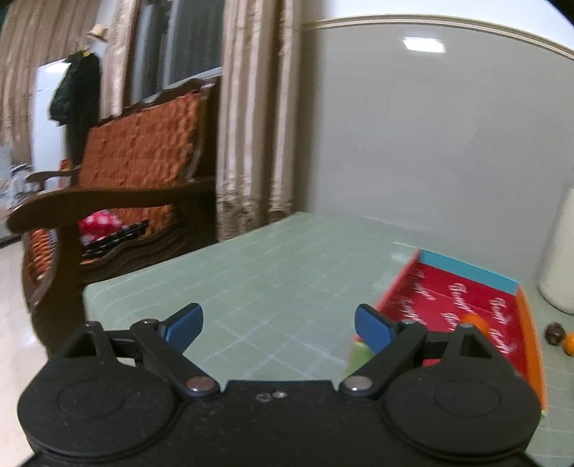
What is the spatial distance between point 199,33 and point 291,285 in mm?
1274

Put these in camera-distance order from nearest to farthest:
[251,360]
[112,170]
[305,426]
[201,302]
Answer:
[305,426] → [251,360] → [201,302] → [112,170]

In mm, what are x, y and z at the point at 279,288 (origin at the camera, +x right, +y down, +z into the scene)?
(-3, 59, 333)

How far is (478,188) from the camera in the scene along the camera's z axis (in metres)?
0.44

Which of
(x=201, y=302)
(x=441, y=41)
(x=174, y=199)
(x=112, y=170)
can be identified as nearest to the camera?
(x=201, y=302)

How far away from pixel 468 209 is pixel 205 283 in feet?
1.74

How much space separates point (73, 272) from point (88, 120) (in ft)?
5.58

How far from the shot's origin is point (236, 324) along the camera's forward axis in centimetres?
26.2

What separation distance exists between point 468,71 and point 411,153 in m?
0.25

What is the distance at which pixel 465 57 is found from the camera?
14.45 inches

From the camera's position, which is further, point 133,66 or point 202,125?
point 133,66

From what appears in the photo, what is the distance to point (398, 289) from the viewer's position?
0.26 metres

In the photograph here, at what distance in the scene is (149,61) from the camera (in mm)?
1324

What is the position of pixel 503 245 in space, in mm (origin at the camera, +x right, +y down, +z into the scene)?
(478, 8, 428)

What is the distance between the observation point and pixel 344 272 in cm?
38.3

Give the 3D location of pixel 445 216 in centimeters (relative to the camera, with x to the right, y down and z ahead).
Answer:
(35.8, -5.5, 50.5)

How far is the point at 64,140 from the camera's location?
62.34 inches

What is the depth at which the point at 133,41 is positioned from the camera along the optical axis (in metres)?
1.23

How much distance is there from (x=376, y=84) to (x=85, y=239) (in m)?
0.90

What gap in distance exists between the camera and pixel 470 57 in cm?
35.9

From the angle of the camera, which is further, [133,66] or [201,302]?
[133,66]

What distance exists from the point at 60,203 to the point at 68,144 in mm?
1728

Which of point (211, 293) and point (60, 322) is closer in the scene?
point (211, 293)
